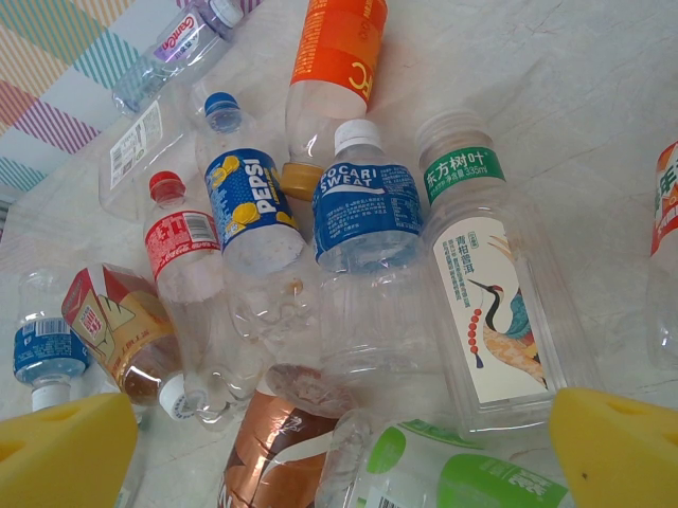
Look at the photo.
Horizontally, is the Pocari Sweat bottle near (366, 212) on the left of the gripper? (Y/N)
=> N
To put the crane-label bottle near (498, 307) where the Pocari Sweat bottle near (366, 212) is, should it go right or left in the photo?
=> left
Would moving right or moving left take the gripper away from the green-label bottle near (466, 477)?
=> left
